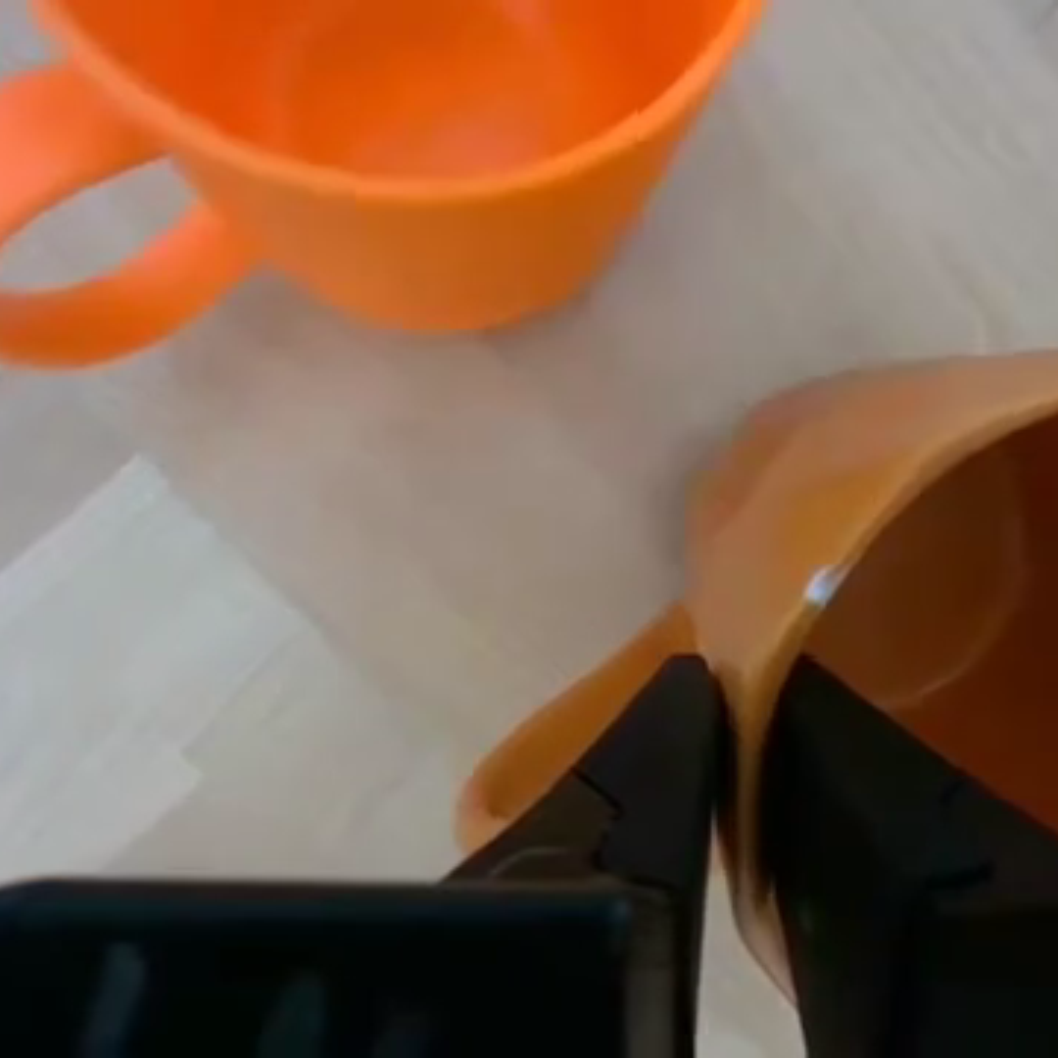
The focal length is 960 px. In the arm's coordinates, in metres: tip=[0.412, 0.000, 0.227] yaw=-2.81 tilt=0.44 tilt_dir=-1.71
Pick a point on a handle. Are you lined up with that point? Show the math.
Handle: at (27, 142)
Where the gripper would land: (606, 650)
Offset right in the image ≈ -0.078 m
Offset up in the image ≈ 0.063 m
Image right, in the arm's axes = (cos(yaw), sin(yaw)) = (cos(-2.81), sin(-2.81)) = (-0.946, -0.326)
Image up, in the arm's axes = (-sin(yaw), cos(yaw)) = (0.326, -0.946)
Move = offset right · image right + offset up · image up = -0.078 · (-0.946, -0.326) + 0.063 · (0.326, -0.946) = (0.094, -0.034) m
Goal = tip + move = (0.412, 0.000) + (0.094, -0.034) = (0.506, -0.034) m
Distance to move = √(0.094² + (-0.034)²) = 0.100 m
Lined up (within 0.02 m)? 0.100 ≥ 0.02, so no
